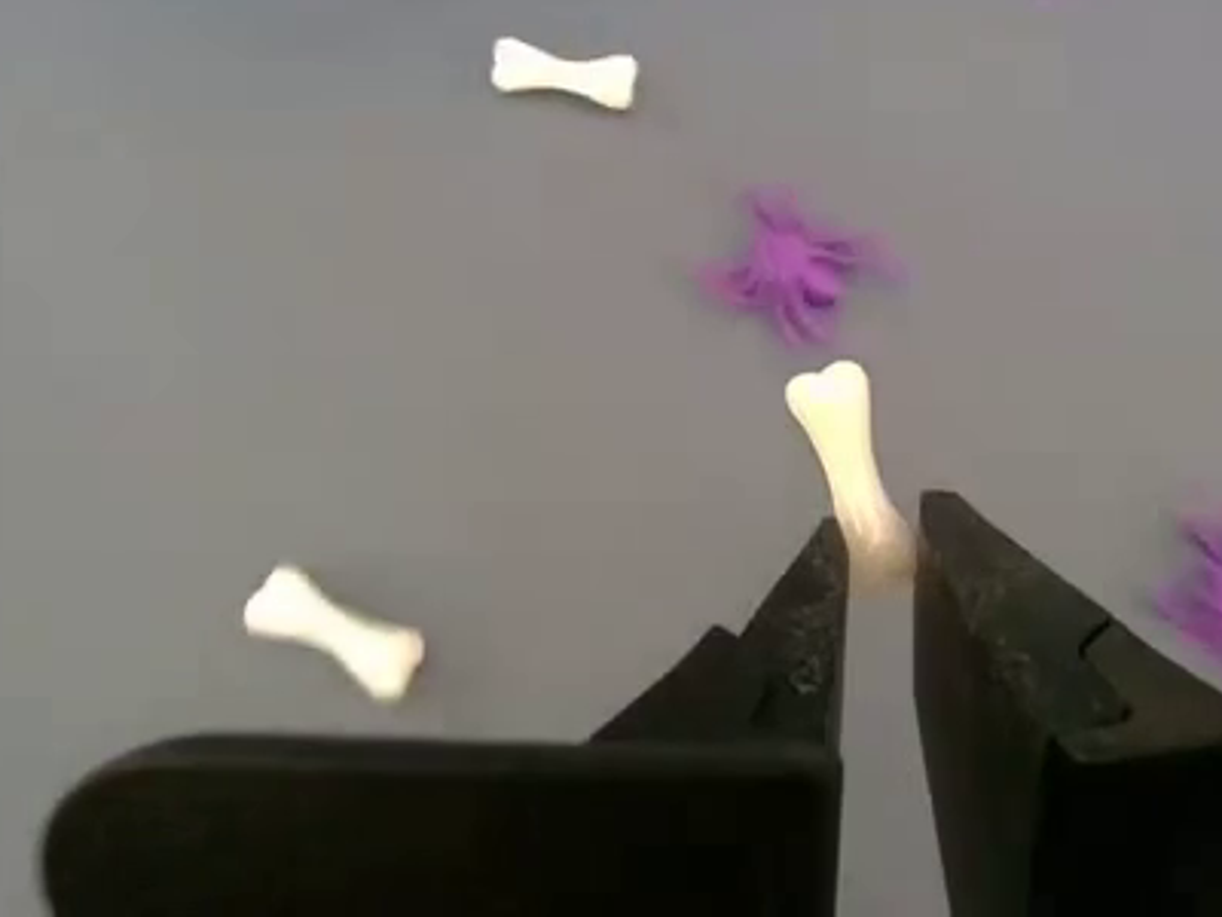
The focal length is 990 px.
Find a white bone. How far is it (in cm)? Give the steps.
Location: (291, 612)
Endpoints: (256, 591), (413, 674)
Apparent size = √((413 − 256)² + (674 − 591)²) = 178 px
Actual size ≈ 2.5 cm
Depth = focal length × actual size / apparent size = 990 × 2.5 / 178 = 13.9 cm
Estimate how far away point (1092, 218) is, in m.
0.178
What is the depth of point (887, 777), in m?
0.140
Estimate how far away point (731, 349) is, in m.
0.162
